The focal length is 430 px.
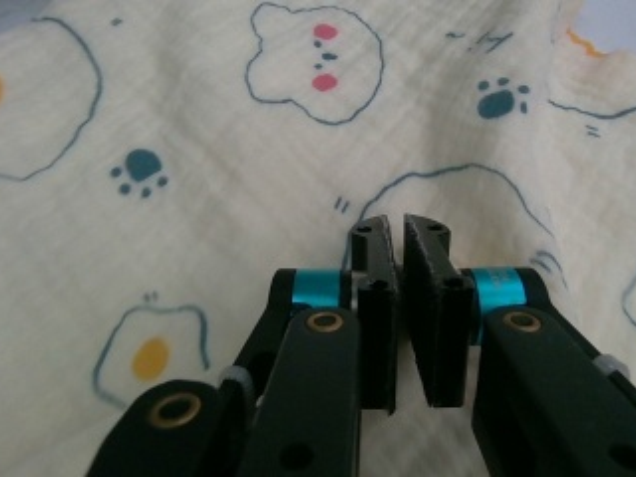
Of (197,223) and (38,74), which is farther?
(38,74)

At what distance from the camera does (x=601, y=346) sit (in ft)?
0.351

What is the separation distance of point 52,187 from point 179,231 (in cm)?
3.9

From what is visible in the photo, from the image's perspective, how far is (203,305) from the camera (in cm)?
11.3

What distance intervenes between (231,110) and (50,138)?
54mm

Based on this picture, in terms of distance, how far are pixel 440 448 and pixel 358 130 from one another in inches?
3.65

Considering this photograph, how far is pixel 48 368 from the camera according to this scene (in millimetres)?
106

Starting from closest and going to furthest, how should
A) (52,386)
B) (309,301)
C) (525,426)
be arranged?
(525,426)
(309,301)
(52,386)

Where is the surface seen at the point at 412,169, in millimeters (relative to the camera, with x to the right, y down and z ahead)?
(29, -21, 129)

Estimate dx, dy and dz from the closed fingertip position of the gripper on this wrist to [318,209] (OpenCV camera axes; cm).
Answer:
(-1.7, -1.5, 1.3)

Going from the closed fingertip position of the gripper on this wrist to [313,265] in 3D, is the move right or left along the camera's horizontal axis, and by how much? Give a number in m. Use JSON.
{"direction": "left", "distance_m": 0.019}

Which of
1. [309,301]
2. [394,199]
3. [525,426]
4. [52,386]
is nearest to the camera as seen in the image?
[525,426]

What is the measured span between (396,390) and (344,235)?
5.1cm

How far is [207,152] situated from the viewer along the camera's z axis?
0.132m

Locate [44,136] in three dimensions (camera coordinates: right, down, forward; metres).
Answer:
(-0.081, -0.031, 0.135)

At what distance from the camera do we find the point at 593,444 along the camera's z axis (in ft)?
0.146

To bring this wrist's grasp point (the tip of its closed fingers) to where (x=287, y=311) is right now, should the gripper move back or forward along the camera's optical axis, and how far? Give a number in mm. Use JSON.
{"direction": "back", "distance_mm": 31}

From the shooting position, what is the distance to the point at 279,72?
14.5 centimetres

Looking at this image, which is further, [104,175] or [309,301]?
[104,175]

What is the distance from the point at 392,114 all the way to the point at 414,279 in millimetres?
71

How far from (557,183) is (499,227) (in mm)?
32

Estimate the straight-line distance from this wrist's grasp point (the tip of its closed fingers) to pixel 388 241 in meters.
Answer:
0.022

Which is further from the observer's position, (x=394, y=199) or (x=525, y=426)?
(x=394, y=199)

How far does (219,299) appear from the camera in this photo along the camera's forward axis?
11.3 centimetres

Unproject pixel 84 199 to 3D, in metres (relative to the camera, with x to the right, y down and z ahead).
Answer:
(-0.065, -0.011, 0.126)

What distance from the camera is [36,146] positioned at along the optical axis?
13.3cm

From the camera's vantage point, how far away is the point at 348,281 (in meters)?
0.083
